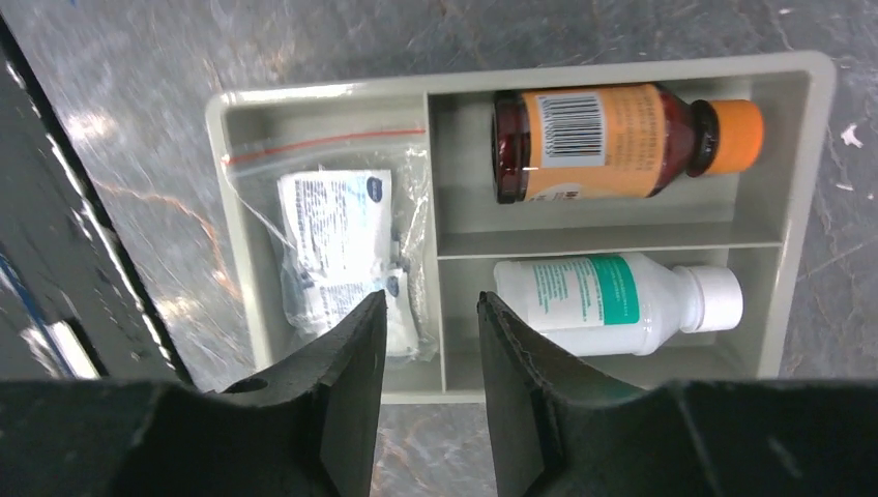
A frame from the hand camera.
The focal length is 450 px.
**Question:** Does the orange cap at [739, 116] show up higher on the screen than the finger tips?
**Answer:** Yes

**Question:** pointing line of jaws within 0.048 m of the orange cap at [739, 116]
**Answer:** No

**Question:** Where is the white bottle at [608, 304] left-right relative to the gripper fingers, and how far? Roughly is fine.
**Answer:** 0.07 m right

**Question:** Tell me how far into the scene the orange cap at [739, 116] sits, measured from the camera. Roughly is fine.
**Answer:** 0.16 m

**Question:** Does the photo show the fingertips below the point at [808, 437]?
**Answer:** No

